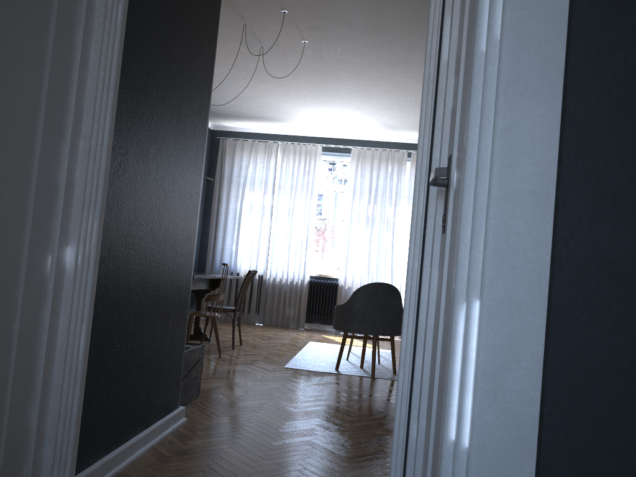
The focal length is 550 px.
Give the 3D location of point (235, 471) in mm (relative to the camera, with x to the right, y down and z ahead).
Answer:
(-334, 908, 2235)

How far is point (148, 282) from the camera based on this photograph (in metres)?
2.32

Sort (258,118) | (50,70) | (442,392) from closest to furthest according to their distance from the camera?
(442,392) → (50,70) → (258,118)

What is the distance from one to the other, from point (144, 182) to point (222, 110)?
19.2 feet

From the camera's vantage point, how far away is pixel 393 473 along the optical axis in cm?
159

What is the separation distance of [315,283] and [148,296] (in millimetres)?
5996

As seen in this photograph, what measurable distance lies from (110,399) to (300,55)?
432 centimetres

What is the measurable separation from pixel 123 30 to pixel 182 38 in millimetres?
714

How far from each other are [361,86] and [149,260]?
14.9 feet

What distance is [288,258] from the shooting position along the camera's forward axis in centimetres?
824

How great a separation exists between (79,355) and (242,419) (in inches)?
57.8

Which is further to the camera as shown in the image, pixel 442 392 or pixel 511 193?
pixel 442 392

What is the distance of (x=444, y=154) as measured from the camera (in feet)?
5.06

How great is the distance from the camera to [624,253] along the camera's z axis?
66 centimetres

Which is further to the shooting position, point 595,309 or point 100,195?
point 100,195

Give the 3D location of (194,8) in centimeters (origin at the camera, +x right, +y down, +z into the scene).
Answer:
(-57, -111, 257)

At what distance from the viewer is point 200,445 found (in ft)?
8.23

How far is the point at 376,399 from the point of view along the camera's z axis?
3840mm

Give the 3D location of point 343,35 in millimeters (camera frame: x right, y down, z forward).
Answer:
(233, -1917, 4974)

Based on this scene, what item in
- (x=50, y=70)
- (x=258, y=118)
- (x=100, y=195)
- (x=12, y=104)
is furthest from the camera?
(x=258, y=118)

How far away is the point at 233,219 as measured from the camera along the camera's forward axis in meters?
8.38

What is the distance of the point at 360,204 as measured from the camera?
8.18 metres

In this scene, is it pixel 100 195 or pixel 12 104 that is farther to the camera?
pixel 100 195
